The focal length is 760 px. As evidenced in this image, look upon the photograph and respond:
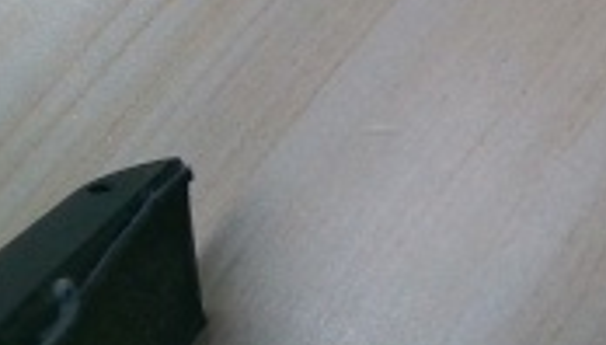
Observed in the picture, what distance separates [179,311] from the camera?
92 mm

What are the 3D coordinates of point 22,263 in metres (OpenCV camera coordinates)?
(-0.024, 0.008, 0.073)

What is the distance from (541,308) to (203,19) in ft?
0.24

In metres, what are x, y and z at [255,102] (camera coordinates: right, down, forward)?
(-0.007, -0.011, 0.124)

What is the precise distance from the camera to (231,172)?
0.391 ft

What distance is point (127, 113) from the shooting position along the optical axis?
0.415 ft

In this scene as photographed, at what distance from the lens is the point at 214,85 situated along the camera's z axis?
0.13 meters

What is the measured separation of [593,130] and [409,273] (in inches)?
1.45

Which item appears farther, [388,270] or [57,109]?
[57,109]

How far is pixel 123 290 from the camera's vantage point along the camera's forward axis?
0.255 feet

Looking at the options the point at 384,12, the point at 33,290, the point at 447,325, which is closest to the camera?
the point at 33,290

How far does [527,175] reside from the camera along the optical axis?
11.1 cm

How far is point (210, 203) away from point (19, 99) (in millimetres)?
38

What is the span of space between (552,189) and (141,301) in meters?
0.06

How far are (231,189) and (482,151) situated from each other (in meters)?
0.04

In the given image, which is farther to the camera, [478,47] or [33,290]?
[478,47]

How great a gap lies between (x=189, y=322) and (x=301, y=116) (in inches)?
1.43

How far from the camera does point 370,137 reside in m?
0.12

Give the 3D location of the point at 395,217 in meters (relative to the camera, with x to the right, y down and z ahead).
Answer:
(0.014, 0.007, 0.112)

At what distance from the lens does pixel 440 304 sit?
0.344 ft

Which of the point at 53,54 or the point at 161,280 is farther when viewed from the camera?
the point at 53,54

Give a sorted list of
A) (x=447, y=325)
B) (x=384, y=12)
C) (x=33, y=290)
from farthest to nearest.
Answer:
(x=384, y=12) → (x=447, y=325) → (x=33, y=290)

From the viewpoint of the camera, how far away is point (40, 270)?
71mm
